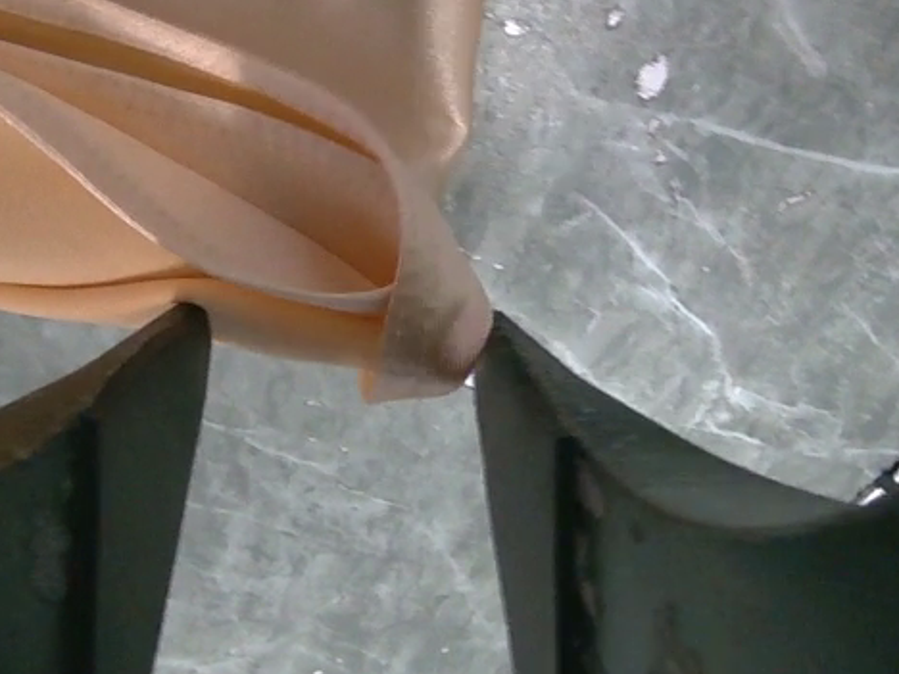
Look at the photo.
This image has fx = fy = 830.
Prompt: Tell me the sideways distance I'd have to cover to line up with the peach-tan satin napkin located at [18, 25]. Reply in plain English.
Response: That's 5.0cm to the left.

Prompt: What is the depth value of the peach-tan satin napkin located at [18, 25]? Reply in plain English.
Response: Around 13.0cm.

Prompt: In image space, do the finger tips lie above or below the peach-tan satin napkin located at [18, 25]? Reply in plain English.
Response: The finger tips appear below the peach-tan satin napkin located at [18, 25] in the picture.

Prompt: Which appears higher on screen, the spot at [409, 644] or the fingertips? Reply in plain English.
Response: The fingertips are higher in the 2D image.

